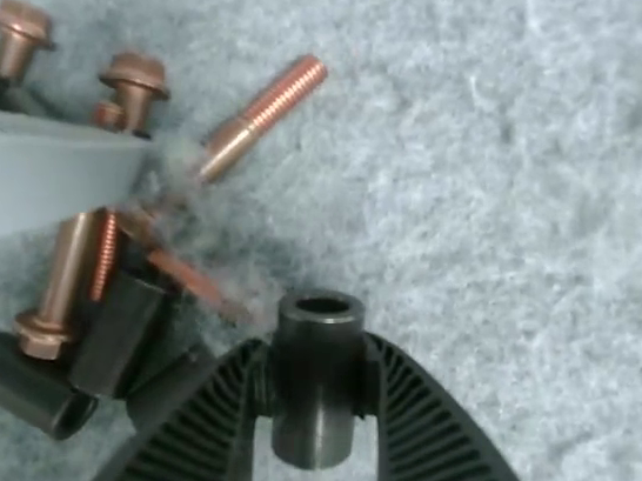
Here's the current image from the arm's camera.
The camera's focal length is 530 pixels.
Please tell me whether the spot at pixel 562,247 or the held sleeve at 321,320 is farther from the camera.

spot at pixel 562,247

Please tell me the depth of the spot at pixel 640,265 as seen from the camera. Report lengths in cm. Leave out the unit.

14.4

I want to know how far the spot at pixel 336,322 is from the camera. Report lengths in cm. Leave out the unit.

11.2

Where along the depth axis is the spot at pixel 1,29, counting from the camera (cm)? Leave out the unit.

16.7

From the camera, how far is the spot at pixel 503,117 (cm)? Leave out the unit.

15.4

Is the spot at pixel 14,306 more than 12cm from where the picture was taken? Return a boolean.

true

